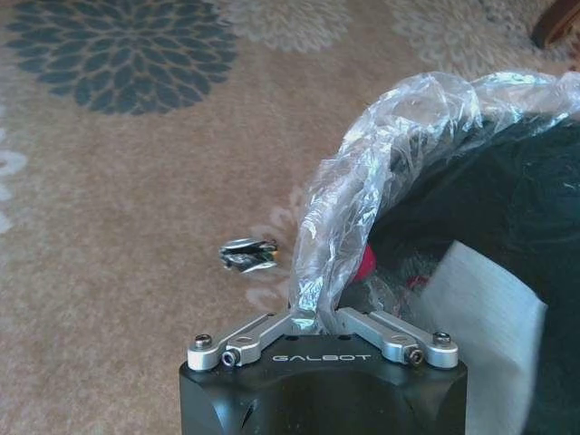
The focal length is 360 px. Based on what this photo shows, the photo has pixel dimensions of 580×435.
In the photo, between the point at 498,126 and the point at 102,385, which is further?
the point at 102,385

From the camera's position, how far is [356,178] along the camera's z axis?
16.8 cm

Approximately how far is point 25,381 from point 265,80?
1.913ft

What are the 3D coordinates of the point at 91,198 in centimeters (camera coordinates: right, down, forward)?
(-28.3, -3.4, 50.3)

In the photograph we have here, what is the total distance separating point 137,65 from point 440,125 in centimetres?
60.2

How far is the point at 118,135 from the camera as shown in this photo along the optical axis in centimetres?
55.4

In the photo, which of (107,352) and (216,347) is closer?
(216,347)

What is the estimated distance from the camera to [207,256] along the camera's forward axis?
0.51m

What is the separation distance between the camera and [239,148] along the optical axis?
0.60 meters

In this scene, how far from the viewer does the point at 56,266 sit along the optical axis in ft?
1.49

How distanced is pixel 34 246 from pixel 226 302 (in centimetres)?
25.8

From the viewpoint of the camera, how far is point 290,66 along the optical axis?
708 mm

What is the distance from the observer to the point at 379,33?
2.698 feet

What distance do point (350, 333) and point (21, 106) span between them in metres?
0.62

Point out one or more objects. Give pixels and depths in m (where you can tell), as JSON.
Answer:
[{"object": "white paper sheet", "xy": [484, 313]}, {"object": "small crumpled scrap", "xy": [246, 256], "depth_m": 0.466}]

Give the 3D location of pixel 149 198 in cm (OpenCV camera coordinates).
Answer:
(-20.9, -3.6, 52.4)

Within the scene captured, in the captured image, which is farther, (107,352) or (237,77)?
(237,77)

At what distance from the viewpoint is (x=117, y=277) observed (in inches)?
18.37
